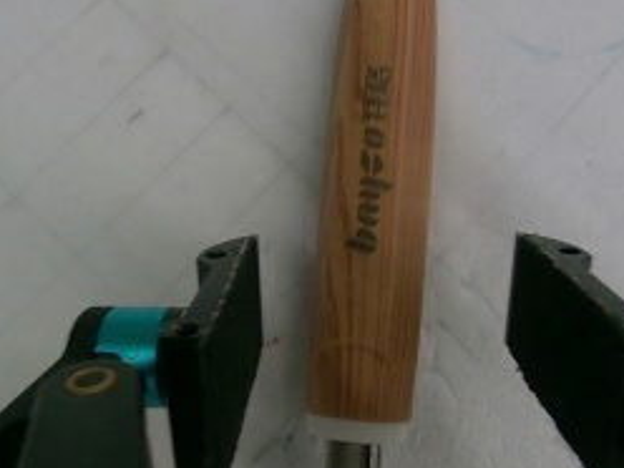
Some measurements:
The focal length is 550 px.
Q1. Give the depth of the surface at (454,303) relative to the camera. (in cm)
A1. 12.4 cm

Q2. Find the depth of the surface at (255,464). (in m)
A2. 0.117 m

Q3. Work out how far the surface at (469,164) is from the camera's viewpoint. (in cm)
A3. 12.8 cm

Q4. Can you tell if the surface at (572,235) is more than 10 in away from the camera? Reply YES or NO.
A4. NO

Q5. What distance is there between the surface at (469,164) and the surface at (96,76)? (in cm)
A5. 8.7 cm

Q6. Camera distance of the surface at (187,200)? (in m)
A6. 0.123 m

